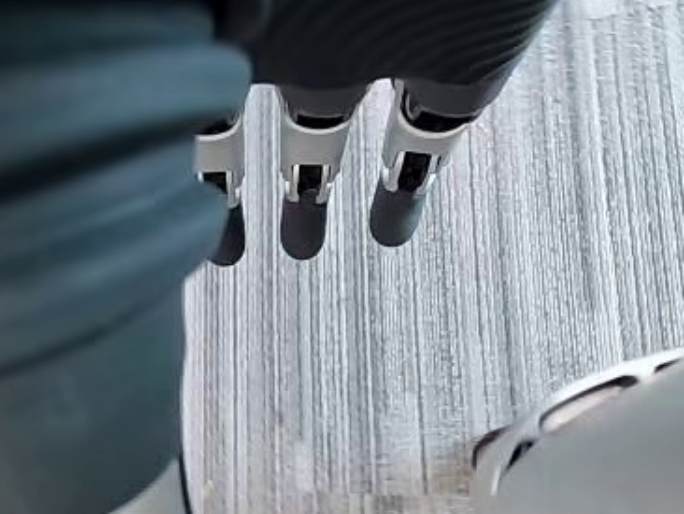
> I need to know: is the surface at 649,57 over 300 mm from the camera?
Yes.
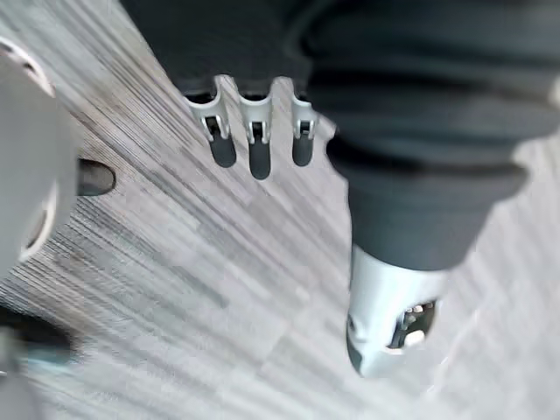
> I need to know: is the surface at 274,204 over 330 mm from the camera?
Yes.
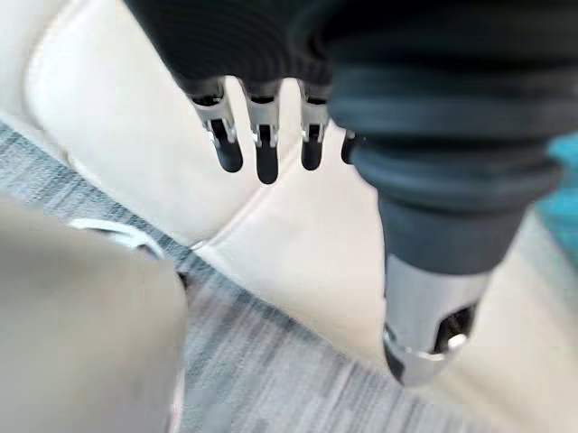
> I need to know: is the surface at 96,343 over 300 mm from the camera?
No.
